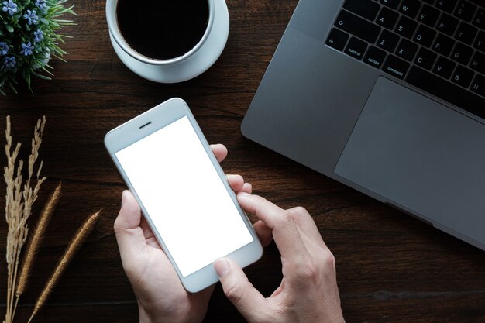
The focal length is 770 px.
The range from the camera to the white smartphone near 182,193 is 649 mm.
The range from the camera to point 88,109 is 673 mm.
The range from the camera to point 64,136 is 676 mm.
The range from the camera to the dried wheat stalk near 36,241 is 666 mm.
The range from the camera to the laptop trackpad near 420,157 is 650 mm.
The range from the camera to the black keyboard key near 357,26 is 636 mm.
